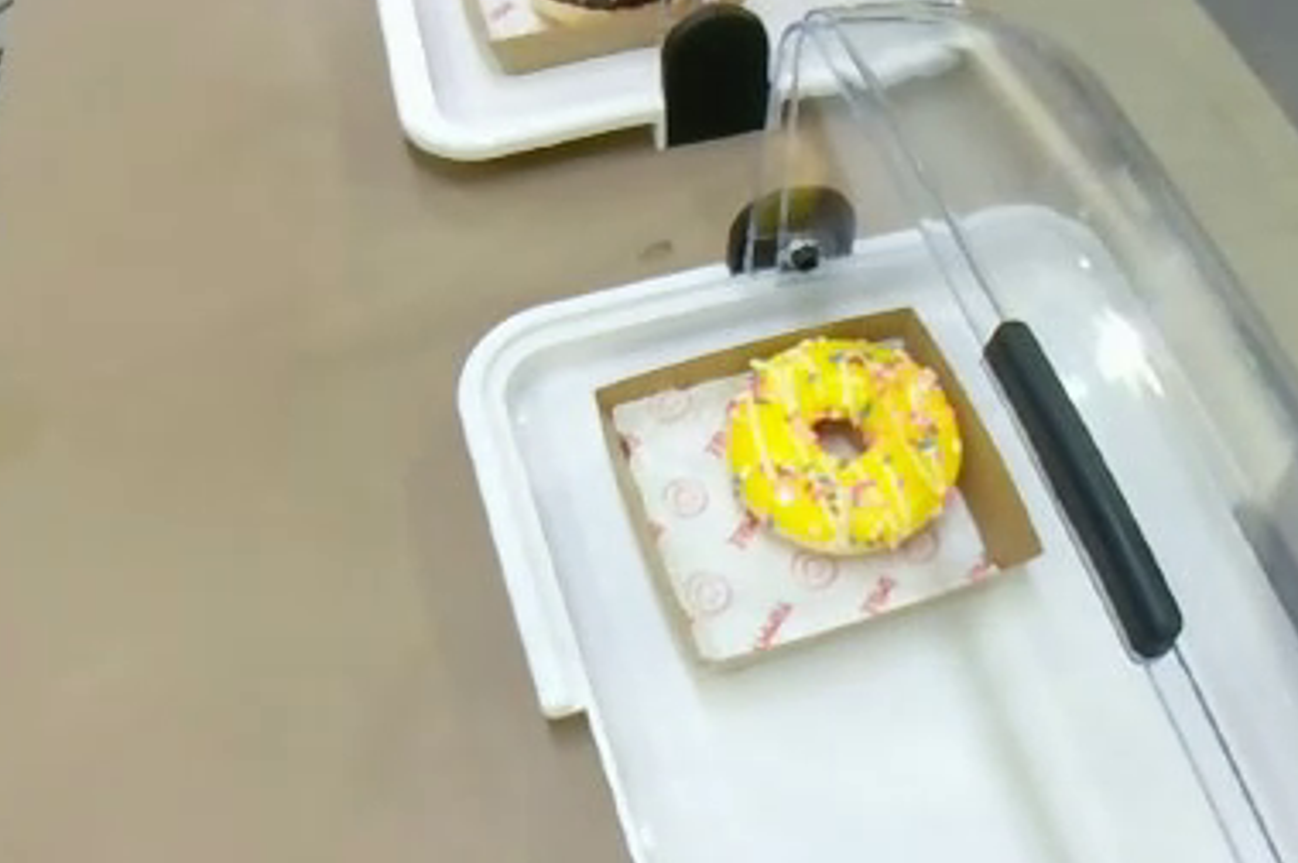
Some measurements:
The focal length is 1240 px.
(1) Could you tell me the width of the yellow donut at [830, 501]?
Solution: Approx. 9.3 centimeters.
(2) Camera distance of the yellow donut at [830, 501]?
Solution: Approx. 48.0 centimeters.
